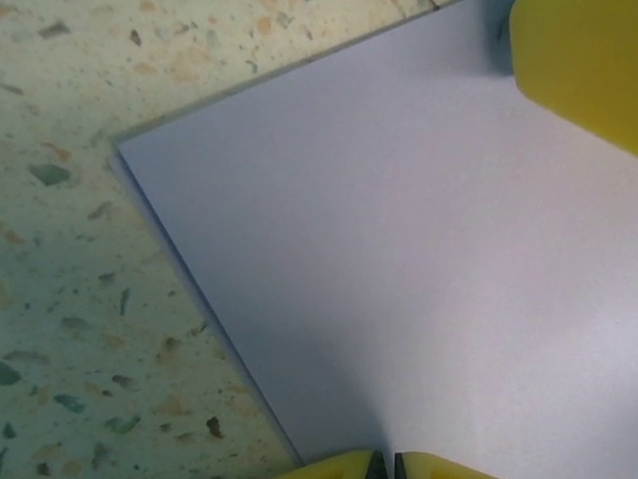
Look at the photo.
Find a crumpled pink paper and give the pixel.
Not in this picture.

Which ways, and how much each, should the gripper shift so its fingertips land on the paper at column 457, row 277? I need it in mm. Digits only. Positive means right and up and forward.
[13, 32, 18]

